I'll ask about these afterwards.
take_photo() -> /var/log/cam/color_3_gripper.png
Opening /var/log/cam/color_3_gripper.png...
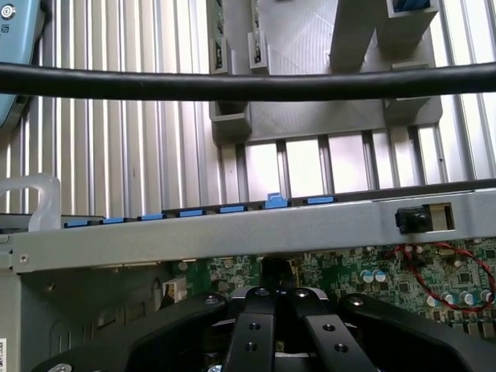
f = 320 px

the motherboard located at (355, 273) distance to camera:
10.2in.
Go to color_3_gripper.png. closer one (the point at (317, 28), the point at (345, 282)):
The point at (345, 282).
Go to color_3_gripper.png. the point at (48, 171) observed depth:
13.5in.
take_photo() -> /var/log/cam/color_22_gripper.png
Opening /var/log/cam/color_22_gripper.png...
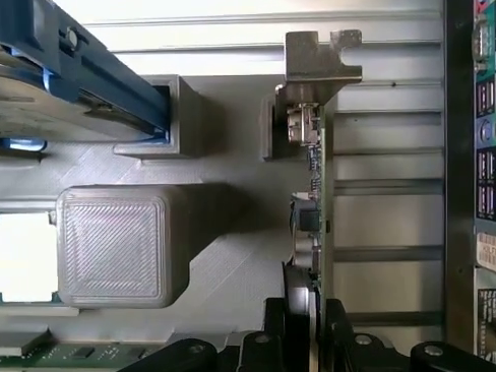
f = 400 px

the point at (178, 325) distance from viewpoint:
9.4in.
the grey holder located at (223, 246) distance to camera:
9.3in.
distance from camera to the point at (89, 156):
9.5in.
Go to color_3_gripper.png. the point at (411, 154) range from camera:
11.1in.
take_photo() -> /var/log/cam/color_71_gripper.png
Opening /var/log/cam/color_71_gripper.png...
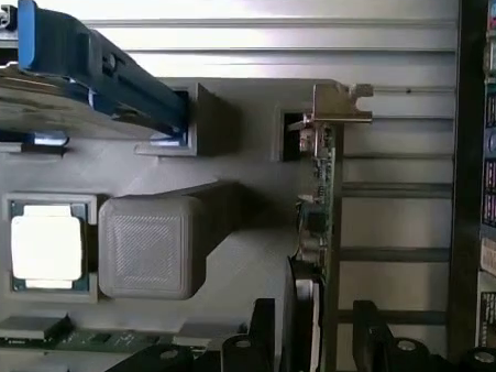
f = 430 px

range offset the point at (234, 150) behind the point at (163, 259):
5.6in.
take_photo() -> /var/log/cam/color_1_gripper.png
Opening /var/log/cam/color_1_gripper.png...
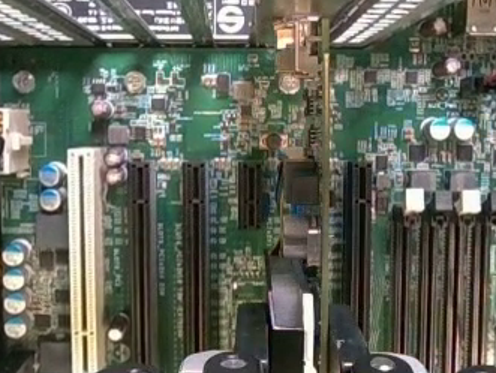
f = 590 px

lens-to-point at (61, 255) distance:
9.0in.
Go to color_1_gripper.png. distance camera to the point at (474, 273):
9.1in.
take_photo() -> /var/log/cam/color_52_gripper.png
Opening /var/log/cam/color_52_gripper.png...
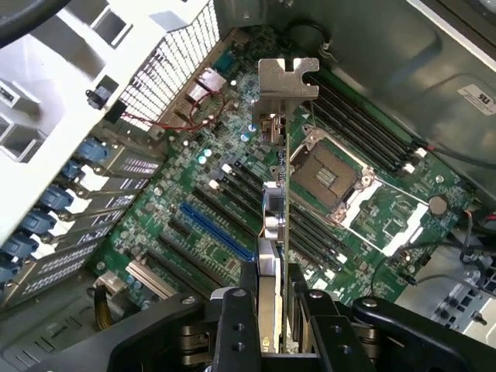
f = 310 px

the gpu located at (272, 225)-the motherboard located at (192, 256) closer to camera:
The gpu.
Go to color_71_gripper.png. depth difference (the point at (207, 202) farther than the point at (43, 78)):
1.6in.
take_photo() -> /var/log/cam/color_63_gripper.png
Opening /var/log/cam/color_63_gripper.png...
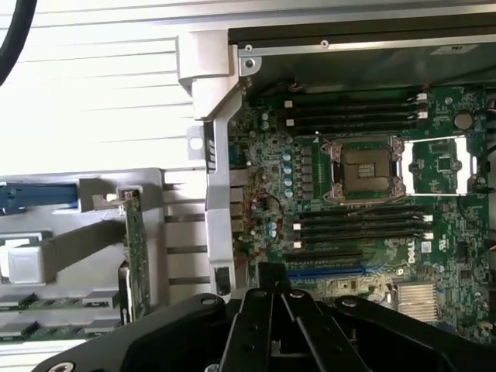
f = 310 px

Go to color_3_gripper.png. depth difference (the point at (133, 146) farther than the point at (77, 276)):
6.0in.
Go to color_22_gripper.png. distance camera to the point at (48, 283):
9.0in.
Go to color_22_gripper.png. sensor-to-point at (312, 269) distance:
5.7in.
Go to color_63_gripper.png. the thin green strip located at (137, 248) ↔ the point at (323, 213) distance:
8.2in.
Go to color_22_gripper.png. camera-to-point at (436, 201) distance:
9.1in.
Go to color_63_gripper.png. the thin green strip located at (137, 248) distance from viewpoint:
12.3in.
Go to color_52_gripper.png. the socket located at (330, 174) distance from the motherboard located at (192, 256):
6.6in.
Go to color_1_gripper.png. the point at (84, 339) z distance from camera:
8.6in.
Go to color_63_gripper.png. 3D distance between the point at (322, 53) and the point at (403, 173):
8.0in.
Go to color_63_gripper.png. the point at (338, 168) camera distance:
13.7in.
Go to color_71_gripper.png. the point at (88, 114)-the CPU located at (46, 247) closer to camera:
The point at (88, 114).
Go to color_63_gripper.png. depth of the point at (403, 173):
13.5in.
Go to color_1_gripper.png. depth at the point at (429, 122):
8.8in.
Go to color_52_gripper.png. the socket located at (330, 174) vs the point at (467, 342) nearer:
The point at (467, 342).
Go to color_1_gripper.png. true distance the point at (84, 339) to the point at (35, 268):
1.3in.
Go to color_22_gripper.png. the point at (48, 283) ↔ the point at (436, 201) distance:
9.0in.
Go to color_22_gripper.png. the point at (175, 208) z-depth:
3.8in.
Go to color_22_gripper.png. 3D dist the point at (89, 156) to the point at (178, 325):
4.5in.
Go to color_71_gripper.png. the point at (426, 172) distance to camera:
10.0in.
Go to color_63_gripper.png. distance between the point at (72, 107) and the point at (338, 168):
12.9in.
